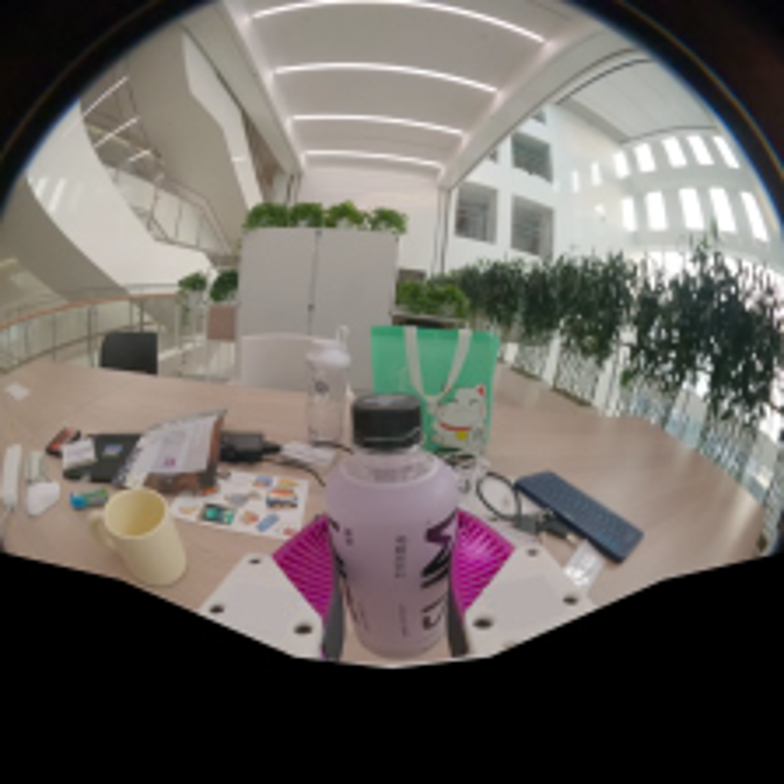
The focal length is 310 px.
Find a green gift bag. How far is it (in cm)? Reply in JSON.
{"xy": [446, 362], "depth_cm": 59.0}
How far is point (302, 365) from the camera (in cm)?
101.3
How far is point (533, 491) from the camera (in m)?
0.512
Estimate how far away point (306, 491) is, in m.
0.463
